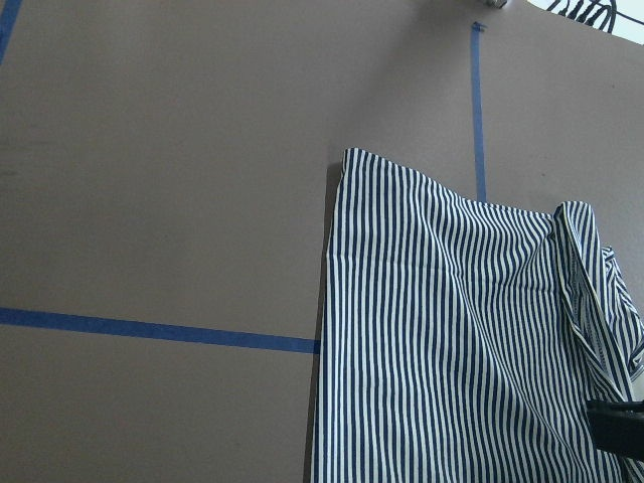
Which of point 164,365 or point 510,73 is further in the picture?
point 510,73

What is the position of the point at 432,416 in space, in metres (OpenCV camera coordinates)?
(0.081, 0.127, 0.347)

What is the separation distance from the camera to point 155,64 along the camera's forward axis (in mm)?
363

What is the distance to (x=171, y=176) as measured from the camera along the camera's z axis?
13.46 inches

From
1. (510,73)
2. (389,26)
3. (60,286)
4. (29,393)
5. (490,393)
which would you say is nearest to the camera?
(29,393)

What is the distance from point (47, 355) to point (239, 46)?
27.5 cm

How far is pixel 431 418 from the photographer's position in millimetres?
346

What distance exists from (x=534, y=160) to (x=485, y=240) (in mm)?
117

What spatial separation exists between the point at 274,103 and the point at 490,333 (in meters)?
0.260

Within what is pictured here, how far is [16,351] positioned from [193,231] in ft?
0.426

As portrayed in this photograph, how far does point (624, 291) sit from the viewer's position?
0.443 meters

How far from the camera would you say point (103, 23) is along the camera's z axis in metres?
0.359

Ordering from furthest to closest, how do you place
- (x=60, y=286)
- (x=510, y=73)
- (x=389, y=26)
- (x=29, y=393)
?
(x=510, y=73), (x=389, y=26), (x=60, y=286), (x=29, y=393)

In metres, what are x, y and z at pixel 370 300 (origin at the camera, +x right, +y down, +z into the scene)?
(0.037, 0.044, 0.363)

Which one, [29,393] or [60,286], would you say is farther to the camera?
[60,286]

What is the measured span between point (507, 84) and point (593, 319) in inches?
9.62

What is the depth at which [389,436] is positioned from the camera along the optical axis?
1.095 ft

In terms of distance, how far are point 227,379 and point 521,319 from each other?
250 mm

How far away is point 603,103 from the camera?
518 millimetres

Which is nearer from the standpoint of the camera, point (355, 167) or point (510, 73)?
point (355, 167)

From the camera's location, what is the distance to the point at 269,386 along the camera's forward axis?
1.051 ft

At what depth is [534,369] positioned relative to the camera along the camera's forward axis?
0.387m

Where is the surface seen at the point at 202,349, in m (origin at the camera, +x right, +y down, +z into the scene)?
(-0.080, 0.071, 0.314)
